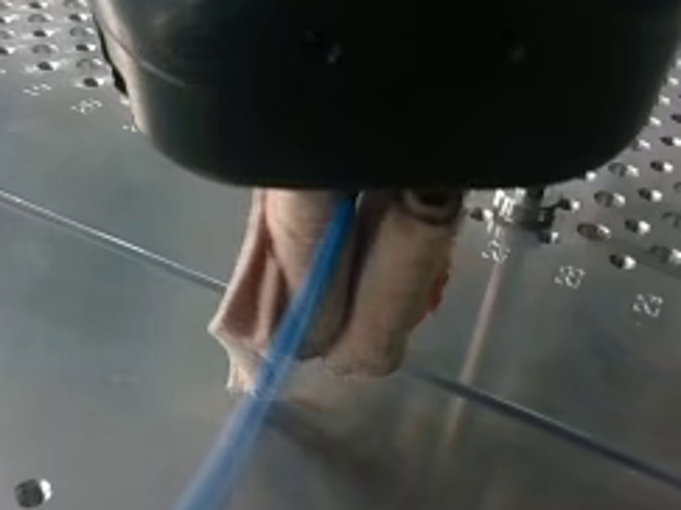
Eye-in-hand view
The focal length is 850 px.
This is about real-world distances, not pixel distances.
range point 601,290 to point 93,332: 12.8 centimeters
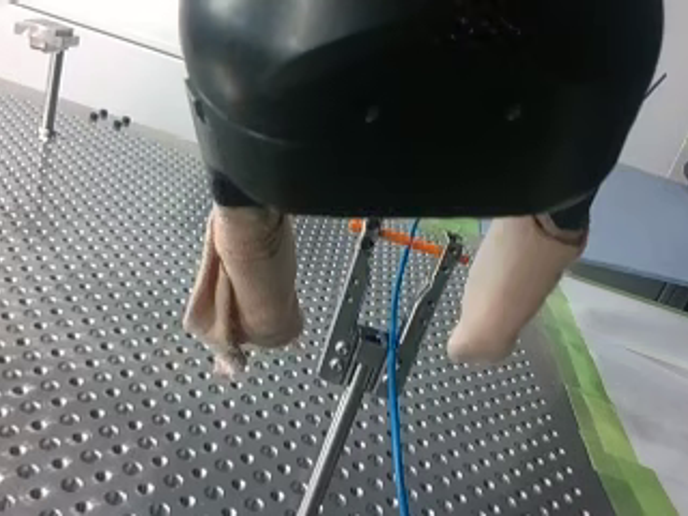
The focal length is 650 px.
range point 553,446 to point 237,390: 21.9 centimeters
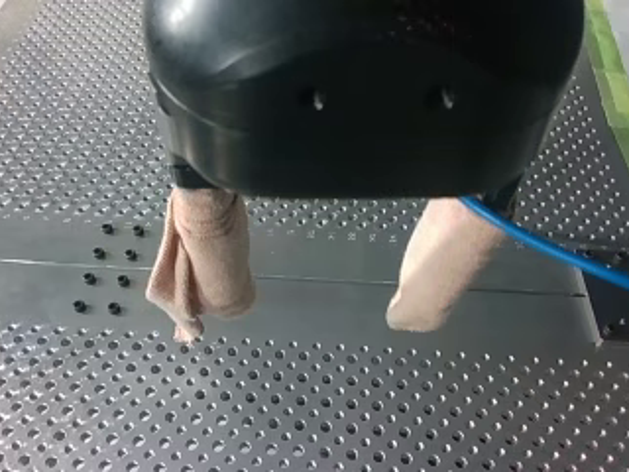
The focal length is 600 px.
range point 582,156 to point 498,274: 20.3 centimeters
